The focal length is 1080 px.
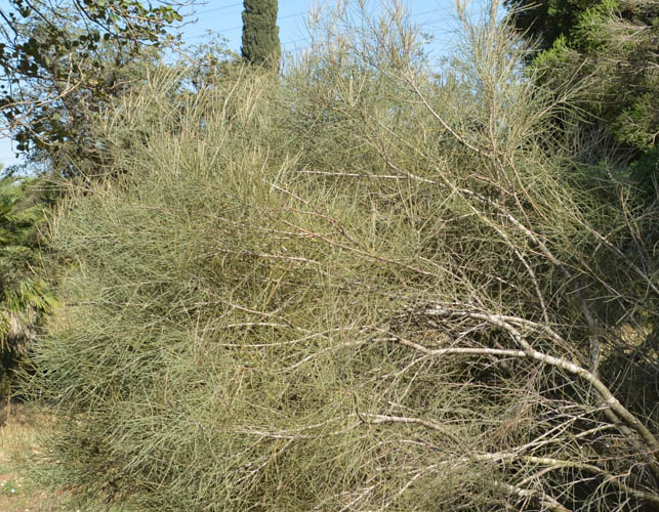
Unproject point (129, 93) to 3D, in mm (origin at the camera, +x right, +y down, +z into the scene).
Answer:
(-1529, -1251, 8518)

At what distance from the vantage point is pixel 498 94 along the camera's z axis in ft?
18.5

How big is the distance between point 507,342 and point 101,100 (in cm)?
620

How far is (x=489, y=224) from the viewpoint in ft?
18.2

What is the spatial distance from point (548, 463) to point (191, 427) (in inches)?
66.6

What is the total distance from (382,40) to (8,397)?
8.79 meters

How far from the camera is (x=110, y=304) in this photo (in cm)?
593

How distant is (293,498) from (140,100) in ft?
10.8

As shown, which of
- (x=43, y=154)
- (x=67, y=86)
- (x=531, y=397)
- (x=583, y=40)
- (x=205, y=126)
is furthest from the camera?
(x=583, y=40)

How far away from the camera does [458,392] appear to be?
5276 mm

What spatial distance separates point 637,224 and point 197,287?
2.35m

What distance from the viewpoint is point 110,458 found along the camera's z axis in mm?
5982

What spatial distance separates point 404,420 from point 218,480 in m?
0.86

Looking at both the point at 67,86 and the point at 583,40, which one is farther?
the point at 583,40

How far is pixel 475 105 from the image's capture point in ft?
18.9

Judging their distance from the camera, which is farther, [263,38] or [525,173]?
[263,38]

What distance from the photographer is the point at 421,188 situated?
5700 millimetres

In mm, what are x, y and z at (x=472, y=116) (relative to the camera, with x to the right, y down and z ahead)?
(770, -748, 5727)

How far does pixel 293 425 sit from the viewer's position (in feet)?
15.6

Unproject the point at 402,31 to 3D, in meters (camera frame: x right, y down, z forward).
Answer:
(0.43, -1.30, 6.26)

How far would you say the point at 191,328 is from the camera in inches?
210

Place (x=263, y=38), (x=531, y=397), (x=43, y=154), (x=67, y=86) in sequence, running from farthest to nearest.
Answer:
(x=263, y=38), (x=43, y=154), (x=67, y=86), (x=531, y=397)

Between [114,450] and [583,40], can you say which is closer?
[114,450]
